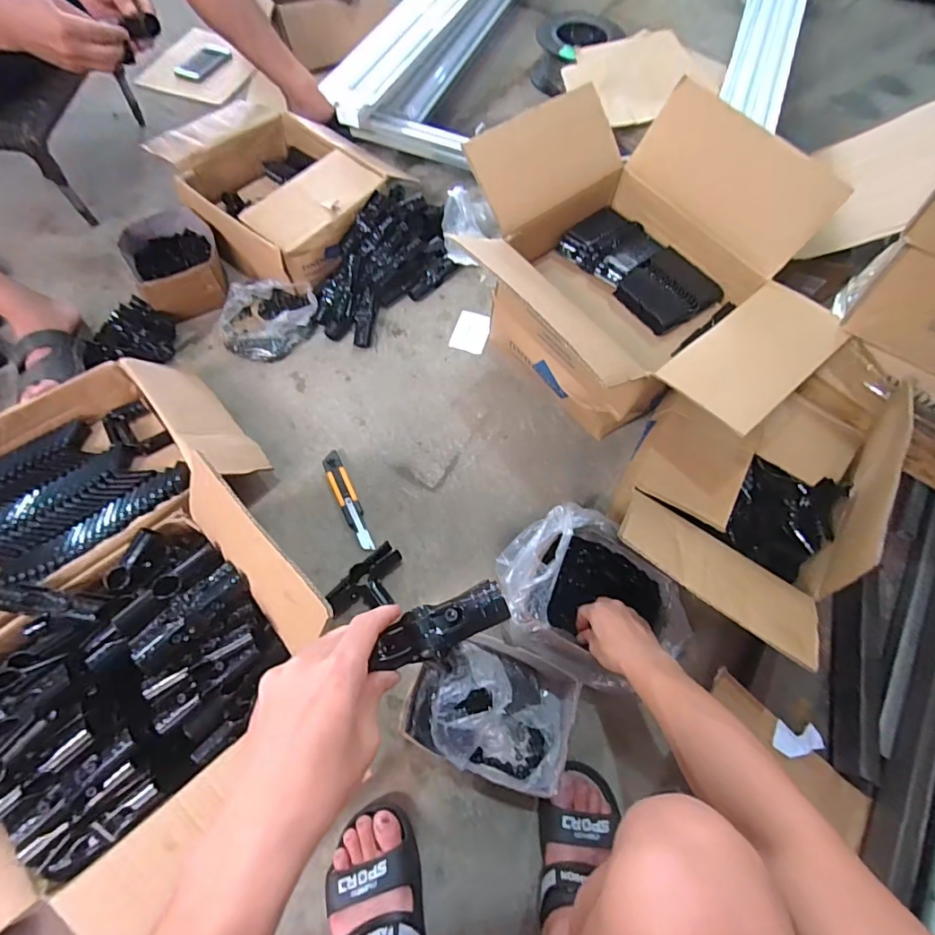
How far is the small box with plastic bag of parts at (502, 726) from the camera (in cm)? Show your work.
Edges: (414, 684), (568, 750)
True size across the line of sight ≈ 22.3 cm
Apparent size = √((568 - 414)² + (750 - 684)²) = 168 px
Focal length ≈ 500 px
Distance = focal length × true size / apparent size = 500 × 22.3 / 168 = 66.4 cm
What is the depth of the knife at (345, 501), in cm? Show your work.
Edges: (328, 454), (371, 552)
True size across the line of sight ≈ 17.9 cm
Apparent size = √((371 - 328)² + (552 - 454)²) = 107 px
Distance = focal length × true size / apparent size = 500 × 17.9 / 107 = 83.6 cm
